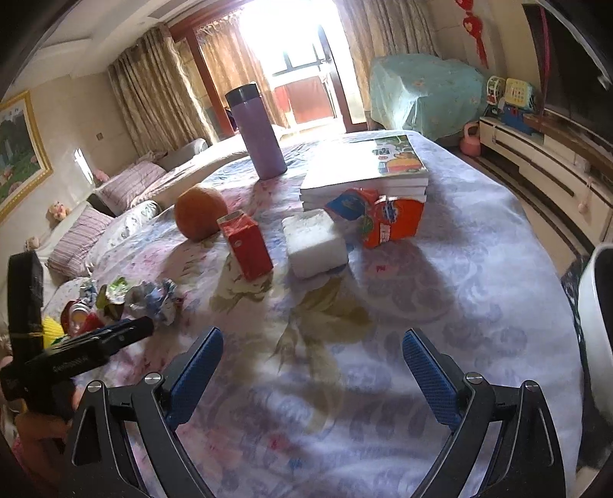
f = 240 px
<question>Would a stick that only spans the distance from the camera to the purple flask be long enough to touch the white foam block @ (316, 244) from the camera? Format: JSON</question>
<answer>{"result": "yes"}</answer>
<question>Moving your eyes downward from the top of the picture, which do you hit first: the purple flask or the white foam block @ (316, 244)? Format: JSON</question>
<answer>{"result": "the purple flask"}</answer>
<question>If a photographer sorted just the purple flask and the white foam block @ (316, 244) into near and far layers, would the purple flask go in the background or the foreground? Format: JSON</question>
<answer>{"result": "the background"}</answer>
